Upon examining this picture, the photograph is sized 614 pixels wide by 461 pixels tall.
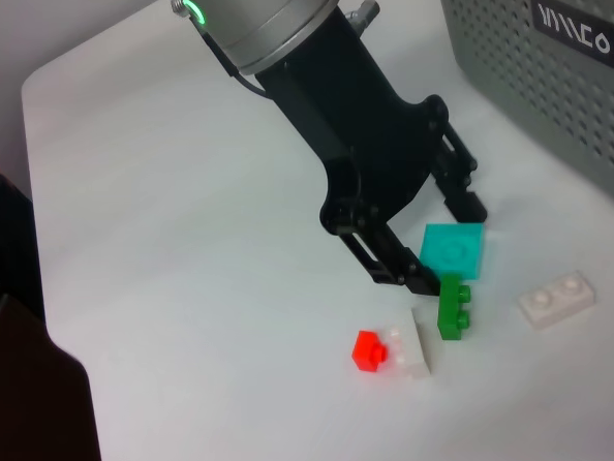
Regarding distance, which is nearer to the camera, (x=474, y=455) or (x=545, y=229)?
(x=474, y=455)

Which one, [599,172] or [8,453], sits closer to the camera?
[599,172]

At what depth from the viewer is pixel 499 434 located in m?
0.282

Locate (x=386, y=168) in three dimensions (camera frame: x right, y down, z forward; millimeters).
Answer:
(36, -28, 281)

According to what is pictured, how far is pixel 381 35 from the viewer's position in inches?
20.04

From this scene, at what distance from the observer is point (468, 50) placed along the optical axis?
0.389 meters

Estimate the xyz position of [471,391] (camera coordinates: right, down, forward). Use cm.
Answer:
(7.9, 7.7, 29.8)

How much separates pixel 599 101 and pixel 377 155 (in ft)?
0.354

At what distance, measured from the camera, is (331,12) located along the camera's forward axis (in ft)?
0.798

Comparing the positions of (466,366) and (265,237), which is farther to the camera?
(265,237)

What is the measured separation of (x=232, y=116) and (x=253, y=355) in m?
0.230

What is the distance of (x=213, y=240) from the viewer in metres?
0.431

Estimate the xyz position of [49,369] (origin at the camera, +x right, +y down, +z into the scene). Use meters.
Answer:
(-0.340, 0.183, 0.833)

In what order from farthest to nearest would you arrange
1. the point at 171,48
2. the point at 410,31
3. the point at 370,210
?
the point at 171,48
the point at 410,31
the point at 370,210

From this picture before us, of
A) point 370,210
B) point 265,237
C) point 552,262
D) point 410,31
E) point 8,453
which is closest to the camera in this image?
point 370,210

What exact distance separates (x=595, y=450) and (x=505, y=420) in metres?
0.038

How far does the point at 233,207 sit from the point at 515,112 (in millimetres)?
197

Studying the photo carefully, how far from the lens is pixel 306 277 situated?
37.9cm

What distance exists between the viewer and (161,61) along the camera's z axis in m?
0.614

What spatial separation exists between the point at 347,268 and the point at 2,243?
61.1cm

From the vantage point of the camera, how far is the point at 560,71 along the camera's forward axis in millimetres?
303

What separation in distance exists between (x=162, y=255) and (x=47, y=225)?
0.136 metres

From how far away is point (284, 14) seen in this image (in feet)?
0.775
